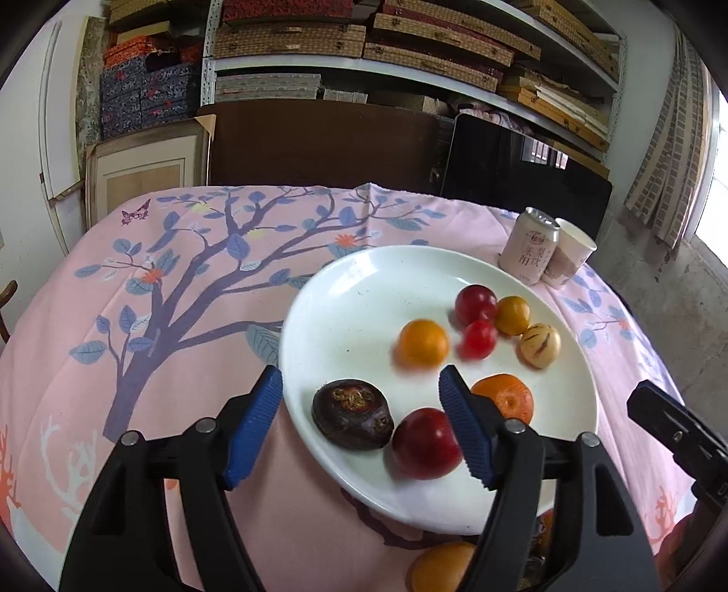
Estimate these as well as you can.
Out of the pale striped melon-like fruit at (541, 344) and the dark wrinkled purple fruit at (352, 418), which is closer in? The dark wrinkled purple fruit, I think.
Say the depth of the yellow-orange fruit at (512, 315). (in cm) Close to 22.6 cm.
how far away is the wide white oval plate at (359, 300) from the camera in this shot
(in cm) About 24.1 cm from the camera.
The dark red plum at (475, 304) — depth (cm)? 22.3 cm or so.
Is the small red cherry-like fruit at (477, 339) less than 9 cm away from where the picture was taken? No
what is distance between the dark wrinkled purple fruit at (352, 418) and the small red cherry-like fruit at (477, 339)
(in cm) About 12.1 cm apart.
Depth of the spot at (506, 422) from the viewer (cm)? Depth: 7.2 cm.
